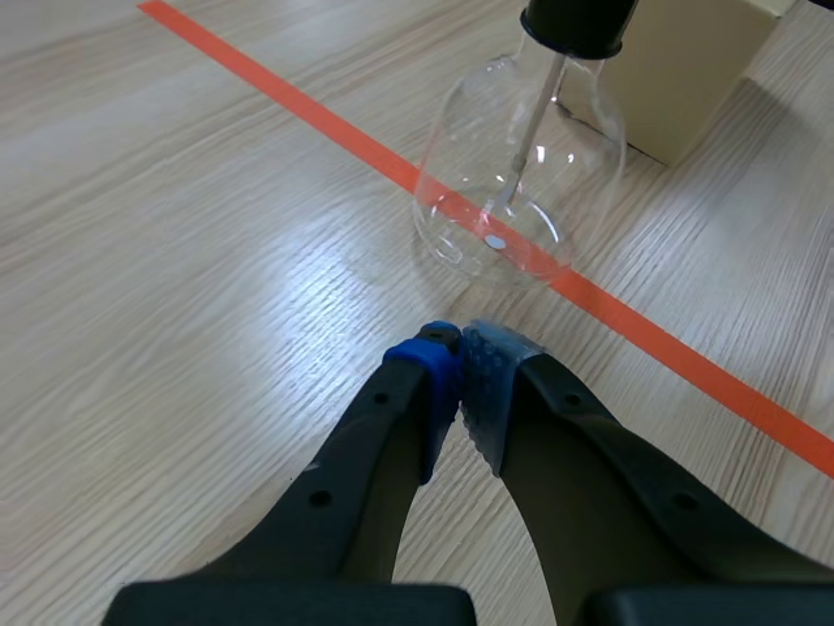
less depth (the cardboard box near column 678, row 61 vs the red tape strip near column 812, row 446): red tape strip
